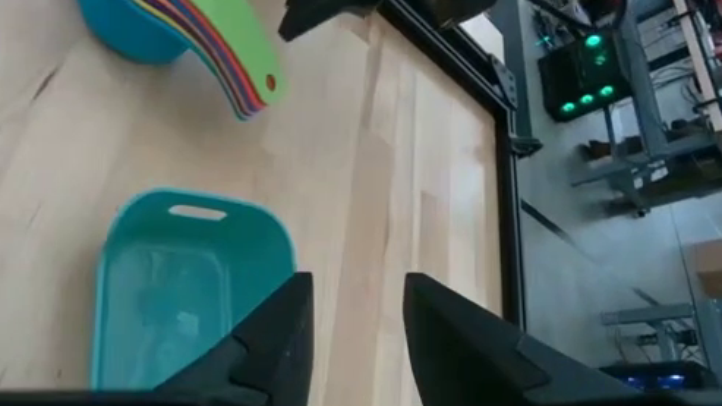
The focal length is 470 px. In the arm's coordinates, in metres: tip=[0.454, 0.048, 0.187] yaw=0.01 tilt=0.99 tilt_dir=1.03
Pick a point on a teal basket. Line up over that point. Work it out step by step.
Teal basket: pixel (198, 254)
Going straight down, the gripper lands at: (105, 377)
Gap right in the picture ≈ 0.042 m
Gap up in the picture ≈ 0.079 m
Picture right, in the arm's axes = (cos(yaw), sin(yaw)) = (cos(0.01), sin(0.01)) = (1.000, 0.010)
Picture up, in the arm's axes = (-sin(yaw), cos(yaw)) = (-0.010, 1.000)
Move = gap right × picture right + gap up × picture up = 0.042 × (1.000, 0.010) + 0.079 × (-0.010, 1.000) = (0.041, 0.079) m
New position = tip + move = (0.454, 0.048) + (0.041, 0.079) = (0.495, 0.127) m
Distance to move = √(0.041² + 0.079²) = 0.089 m
Lined up before moving (within 0.02 m)? 0.089 ≥ 0.02, so no
